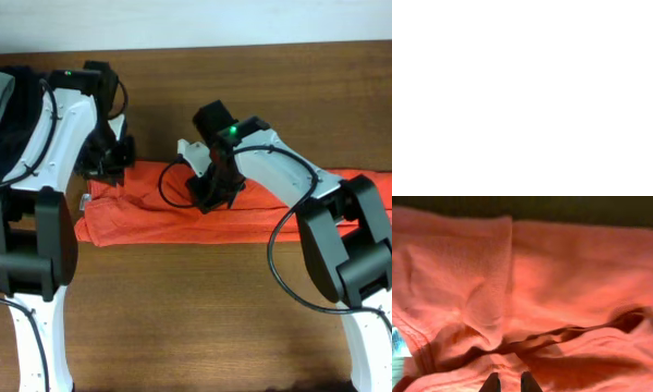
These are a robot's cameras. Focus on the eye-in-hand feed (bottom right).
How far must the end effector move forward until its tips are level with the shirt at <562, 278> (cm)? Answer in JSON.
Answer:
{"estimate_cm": 2.4}
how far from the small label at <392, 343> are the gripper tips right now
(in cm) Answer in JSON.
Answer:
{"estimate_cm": 8.8}
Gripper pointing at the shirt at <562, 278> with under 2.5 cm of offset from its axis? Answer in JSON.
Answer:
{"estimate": false}
